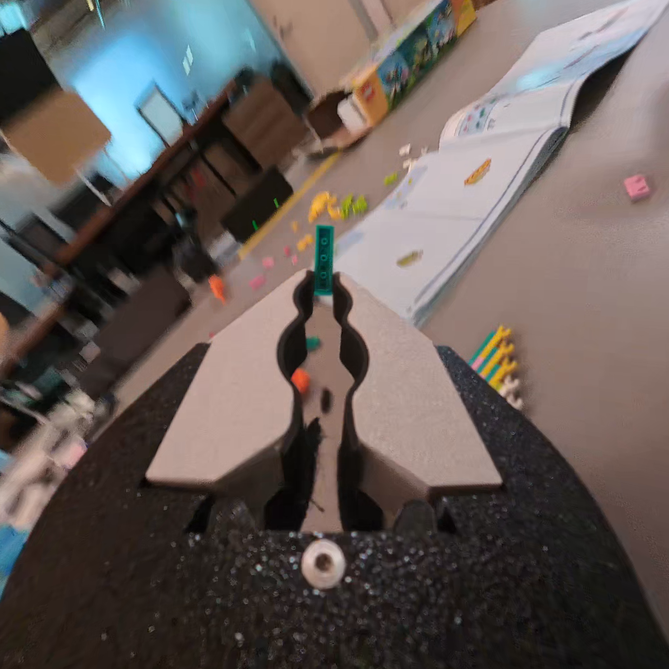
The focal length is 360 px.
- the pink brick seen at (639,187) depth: 8 inches
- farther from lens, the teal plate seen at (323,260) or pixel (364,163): pixel (364,163)
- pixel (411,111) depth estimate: 19 inches
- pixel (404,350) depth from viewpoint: 4 inches
